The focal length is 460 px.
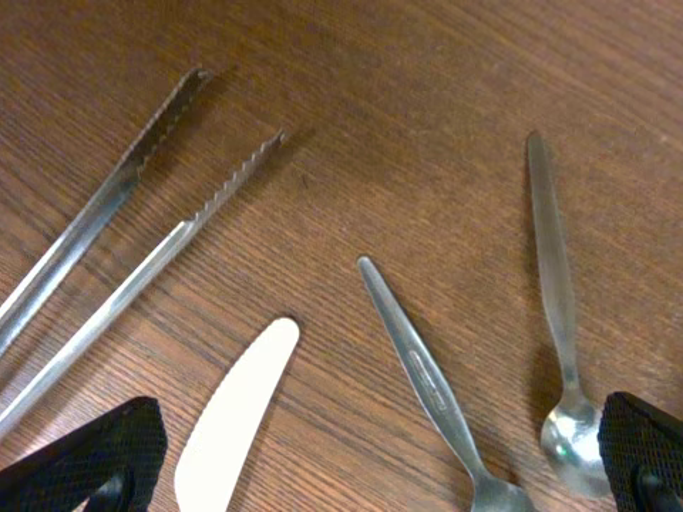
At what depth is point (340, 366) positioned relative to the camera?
0.177 m

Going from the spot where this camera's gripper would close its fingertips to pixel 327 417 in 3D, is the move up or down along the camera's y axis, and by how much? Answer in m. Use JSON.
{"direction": "down", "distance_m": 0.027}

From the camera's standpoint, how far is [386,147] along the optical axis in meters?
0.185

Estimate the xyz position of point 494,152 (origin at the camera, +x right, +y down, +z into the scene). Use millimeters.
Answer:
(62, -42, 181)

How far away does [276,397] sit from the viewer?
17.8 centimetres

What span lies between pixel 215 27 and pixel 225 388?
0.147 m

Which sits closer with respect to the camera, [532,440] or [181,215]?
[532,440]

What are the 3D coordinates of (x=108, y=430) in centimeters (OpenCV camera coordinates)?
(-3.9, 3.0, 8.2)

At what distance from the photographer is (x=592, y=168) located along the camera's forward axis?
0.176m

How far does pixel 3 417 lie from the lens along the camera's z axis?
7.36 inches

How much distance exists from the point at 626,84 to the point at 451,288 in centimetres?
11.2

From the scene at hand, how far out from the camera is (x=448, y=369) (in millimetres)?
173

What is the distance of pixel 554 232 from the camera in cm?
17.4

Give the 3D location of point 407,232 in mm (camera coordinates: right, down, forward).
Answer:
(26, -9, 180)

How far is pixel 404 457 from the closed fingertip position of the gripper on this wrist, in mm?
88

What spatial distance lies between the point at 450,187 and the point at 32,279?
169 millimetres

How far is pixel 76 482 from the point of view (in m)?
0.073

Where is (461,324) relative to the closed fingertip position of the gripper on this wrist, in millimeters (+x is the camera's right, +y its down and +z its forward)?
(38, -7, 79)

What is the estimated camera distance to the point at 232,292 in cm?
18.4

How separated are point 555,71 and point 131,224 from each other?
183mm

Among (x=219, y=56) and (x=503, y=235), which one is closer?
(x=503, y=235)

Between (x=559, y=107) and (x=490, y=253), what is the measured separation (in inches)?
2.66

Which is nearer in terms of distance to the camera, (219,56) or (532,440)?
(532,440)

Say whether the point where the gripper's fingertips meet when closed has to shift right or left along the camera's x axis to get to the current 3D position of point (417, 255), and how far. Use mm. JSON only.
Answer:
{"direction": "right", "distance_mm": 22}

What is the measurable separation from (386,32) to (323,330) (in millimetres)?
125
